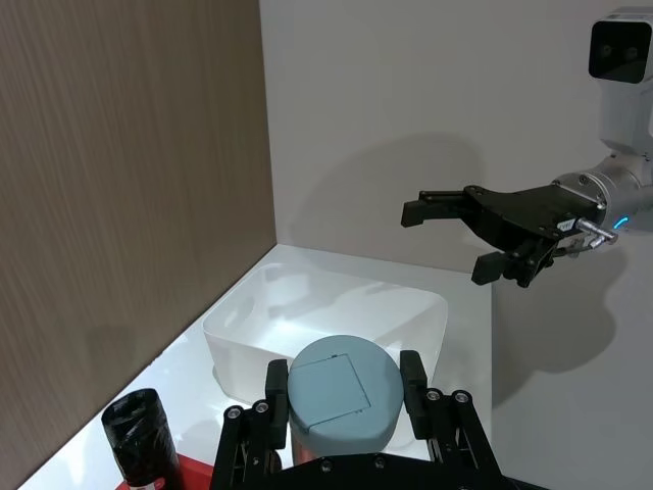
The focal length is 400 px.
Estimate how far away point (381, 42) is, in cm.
71.9
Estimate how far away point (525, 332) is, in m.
0.873
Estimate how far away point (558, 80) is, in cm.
66.2
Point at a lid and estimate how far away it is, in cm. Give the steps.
Position in the image: (341, 393)
Edge pixels: (289, 397), (403, 393)
Size in pixels = √((403 − 289)² + (397 − 393)²) = 114 px
Actual size ≈ 4.8 cm
Depth = focal length × actual size / size in pixels = 400 × 4.8 / 114 = 16.8 cm
